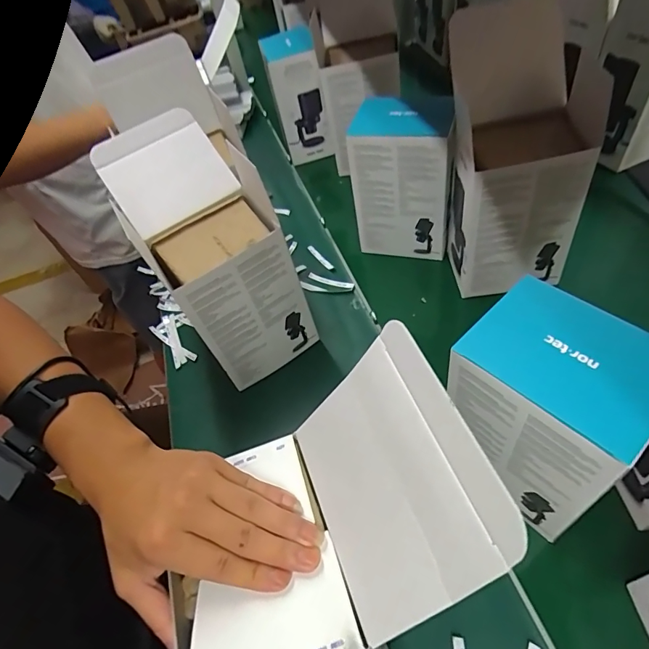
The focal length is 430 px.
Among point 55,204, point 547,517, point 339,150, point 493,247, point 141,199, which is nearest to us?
point 547,517

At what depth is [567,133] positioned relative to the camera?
1.788 feet

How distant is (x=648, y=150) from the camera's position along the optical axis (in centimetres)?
78.3

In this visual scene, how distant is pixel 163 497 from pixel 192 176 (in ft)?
1.431

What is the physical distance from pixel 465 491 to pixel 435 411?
42 mm

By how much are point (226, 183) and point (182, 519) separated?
1.446ft

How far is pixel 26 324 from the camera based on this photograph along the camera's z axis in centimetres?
36.2

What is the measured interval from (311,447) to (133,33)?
4.607 ft

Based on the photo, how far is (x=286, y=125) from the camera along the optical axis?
0.977 m

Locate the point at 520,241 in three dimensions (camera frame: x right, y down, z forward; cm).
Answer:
(28.2, -11.9, 61.3)

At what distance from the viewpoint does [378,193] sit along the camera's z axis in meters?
0.692

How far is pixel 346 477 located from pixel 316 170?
0.897 meters

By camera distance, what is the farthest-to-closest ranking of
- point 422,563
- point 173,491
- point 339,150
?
point 339,150
point 173,491
point 422,563

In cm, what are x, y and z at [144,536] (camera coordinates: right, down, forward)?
(-10.8, 12.7, 25.6)

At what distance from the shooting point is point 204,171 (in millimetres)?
573

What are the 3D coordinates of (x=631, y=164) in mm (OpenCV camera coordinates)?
(573, -299, 798)

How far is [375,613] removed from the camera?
251 millimetres

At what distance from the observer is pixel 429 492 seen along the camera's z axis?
9.20 inches

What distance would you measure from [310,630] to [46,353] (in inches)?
11.63

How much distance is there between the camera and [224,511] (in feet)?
0.917

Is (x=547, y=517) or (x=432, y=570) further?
(x=547, y=517)

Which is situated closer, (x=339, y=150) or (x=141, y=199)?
(x=141, y=199)
